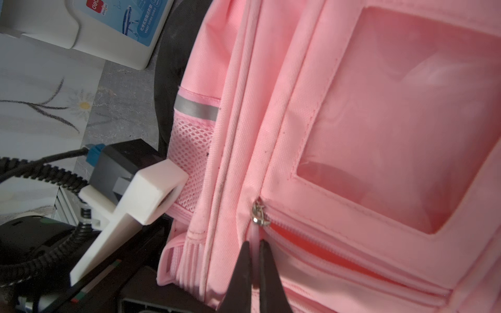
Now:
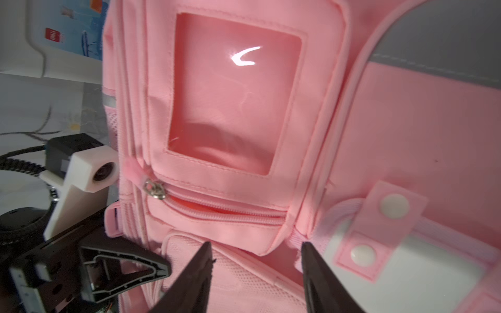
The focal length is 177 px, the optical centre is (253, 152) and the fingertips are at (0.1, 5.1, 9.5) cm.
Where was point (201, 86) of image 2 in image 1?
[356, 105]
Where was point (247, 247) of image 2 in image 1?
out of view
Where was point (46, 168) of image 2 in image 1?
[89, 182]
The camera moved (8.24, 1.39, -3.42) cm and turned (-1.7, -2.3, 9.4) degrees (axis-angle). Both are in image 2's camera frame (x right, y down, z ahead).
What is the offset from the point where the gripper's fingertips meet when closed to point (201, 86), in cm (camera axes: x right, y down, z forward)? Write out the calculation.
Same point in image 1: (356, 105)
Lens distortion: small
Without the rotation = (356, 105) rotated by (1.7, 2.3, -9.4) degrees = (357, 81)
Disparity in x = 357 − 201 = 156 px
Pixels from centre = 357 − 253 = 104 px
Depth = (focal length × move right − pixels from centre × move ahead) ÷ disparity = (177 × 8.24 − 104 × (-3.42)) ÷ 156 = (1458.48 − (-355.68)) ÷ 156 = 1814.16 ÷ 156 = 11.6 cm
Right of the camera ≈ -3.5 cm
Down from the camera ≈ -4.1 cm
From the fingertips = (right, down, depth) − fingertips = (-3.5, -4.1, 11.6) − (0.1, 5.1, 9.5) = (-3.6, -9.2, 2.1) cm
Between the fingers? no
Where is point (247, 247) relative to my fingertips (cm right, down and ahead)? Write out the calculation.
Same point in image 1: out of view, so can't triangulate
Depth by eye ≈ 12.7 cm
Right of the camera ≈ -0.5 cm
Down from the camera ≈ 6.4 cm
From the fingertips = (right, down, depth) − fingertips = (-0.5, 6.4, 12.7) − (0.1, 5.1, 9.5) = (-0.6, 1.3, 3.2) cm
Between the fingers? no
